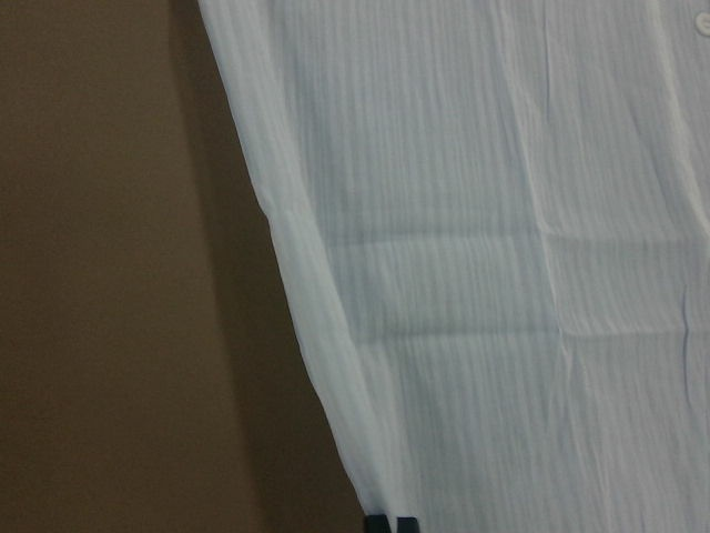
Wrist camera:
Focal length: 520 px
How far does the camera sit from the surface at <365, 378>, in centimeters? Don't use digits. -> Twenty-one centimetres.
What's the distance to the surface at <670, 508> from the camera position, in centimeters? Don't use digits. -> Twenty-one centimetres.
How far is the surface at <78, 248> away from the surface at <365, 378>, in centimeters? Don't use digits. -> Twelve centimetres.
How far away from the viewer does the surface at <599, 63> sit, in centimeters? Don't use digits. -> Twenty-five centimetres.
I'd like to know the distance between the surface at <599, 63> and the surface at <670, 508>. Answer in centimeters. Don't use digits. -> Twenty centimetres.
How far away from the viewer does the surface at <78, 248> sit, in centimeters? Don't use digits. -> Twenty centimetres.
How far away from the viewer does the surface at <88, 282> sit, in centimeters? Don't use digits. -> Twenty centimetres.
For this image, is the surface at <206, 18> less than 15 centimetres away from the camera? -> No.
